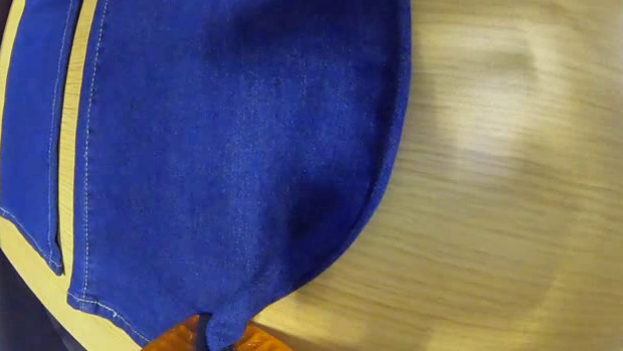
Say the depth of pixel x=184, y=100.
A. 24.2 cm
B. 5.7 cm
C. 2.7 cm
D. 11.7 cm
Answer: D
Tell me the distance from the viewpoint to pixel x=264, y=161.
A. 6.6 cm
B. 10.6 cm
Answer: B
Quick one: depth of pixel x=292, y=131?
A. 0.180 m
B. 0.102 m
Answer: B
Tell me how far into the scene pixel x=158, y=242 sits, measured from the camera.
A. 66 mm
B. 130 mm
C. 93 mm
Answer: B
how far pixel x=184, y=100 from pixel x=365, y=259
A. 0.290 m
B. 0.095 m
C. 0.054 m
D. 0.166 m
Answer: B
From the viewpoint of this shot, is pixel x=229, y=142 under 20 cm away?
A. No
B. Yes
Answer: B
